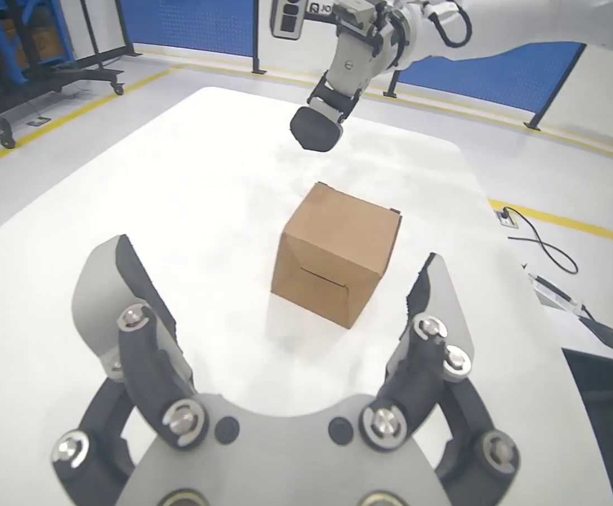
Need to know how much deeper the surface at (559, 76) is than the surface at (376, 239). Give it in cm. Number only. 210.2
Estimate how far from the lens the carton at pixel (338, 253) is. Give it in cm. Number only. 19.5
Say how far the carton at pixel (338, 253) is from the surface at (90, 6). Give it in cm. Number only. 369.4
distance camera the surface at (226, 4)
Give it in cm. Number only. 230.1
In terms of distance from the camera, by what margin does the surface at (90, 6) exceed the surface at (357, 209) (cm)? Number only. 188.3
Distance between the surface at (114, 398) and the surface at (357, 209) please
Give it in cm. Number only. 20.6
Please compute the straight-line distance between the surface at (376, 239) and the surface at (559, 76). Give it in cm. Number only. 349.0
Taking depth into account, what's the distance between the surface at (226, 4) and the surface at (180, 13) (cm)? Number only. 53.2
